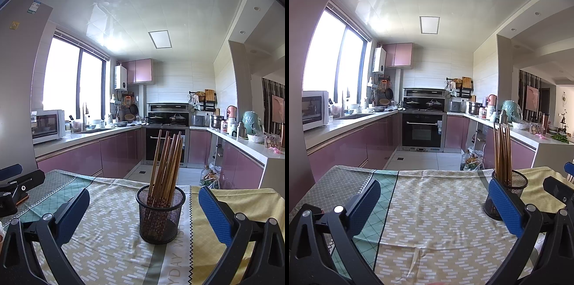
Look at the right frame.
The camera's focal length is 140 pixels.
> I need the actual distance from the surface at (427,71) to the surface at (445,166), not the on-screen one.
roughly 2.07 meters
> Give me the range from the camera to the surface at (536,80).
roughly 2.81 meters
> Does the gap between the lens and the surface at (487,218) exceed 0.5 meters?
nope
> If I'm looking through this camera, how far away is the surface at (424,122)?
roughly 2.48 meters
